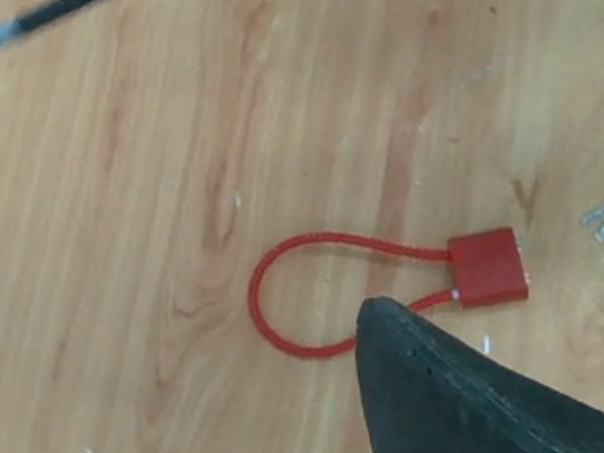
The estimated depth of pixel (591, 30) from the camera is 460 mm.
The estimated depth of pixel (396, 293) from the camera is 452 mm.
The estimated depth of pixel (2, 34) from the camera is 563 mm.
